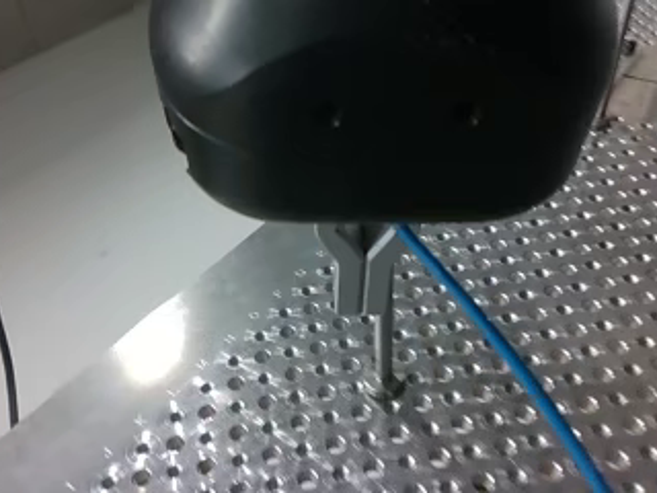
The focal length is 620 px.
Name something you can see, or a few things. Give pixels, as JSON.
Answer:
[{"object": "blue cable", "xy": [497, 342]}]

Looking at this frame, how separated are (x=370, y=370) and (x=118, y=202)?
4.766 ft

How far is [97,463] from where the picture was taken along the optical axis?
0.898 feet

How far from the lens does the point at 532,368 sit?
11.50 inches

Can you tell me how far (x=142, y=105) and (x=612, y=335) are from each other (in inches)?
76.75

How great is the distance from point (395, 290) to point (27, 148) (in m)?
1.837

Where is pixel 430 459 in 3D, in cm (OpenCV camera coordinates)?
(4.3, 9.1, 26.5)

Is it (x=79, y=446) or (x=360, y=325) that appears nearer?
(x=79, y=446)

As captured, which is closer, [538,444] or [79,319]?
[538,444]

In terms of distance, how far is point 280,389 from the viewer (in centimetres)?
29.6

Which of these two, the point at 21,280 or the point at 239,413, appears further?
the point at 21,280

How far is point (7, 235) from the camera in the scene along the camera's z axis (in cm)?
155.2

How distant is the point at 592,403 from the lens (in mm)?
277

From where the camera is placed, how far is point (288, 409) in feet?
0.943

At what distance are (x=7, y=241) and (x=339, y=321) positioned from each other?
144.8cm

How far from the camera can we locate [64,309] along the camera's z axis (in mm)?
1327

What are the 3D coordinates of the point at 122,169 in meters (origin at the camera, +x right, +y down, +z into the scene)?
(-0.579, -0.216, 1.748)

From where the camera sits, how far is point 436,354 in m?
0.309
